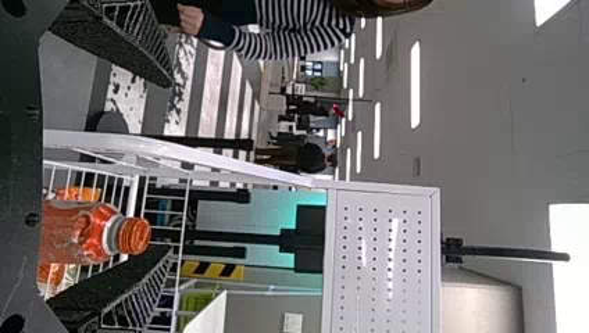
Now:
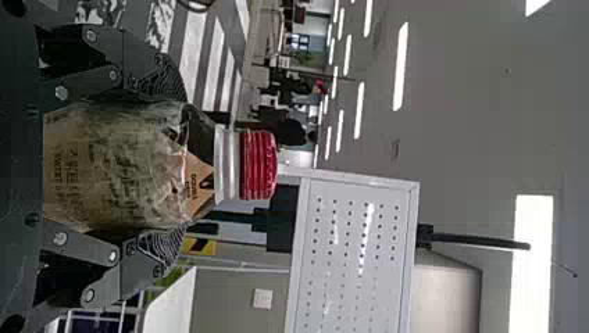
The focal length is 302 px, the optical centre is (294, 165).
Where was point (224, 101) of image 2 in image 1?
[244, 130]
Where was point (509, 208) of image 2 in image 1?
[541, 219]
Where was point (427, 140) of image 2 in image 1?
[448, 155]
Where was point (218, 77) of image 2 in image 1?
[238, 107]
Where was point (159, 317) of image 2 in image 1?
out of view
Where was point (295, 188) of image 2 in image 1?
[320, 208]
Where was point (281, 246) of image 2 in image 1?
[309, 266]
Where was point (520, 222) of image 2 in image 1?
[555, 233]
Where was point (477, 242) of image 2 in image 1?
[510, 254]
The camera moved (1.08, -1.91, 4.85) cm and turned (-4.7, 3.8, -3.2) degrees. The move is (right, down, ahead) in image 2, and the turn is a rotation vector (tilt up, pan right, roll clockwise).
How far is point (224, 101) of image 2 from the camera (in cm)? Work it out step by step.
Same point in image 1: (244, 130)
Lens distortion: small
Corrected for the turn = (244, 130) rotated by (4.7, -3.8, 3.2) degrees = (225, 101)
Parallax in x = 225 - 224 = 1 px, too small to triangulate
Depth by eye: about 532.6 cm
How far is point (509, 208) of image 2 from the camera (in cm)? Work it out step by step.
Same point in image 1: (541, 219)
Lens distortion: small
Corrected for the turn = (541, 219) rotated by (4.7, -3.8, 3.2) degrees = (504, 204)
Parallax in x = 504 - 509 = -5 px, too small to triangulate
Depth by eye: about 205.1 cm
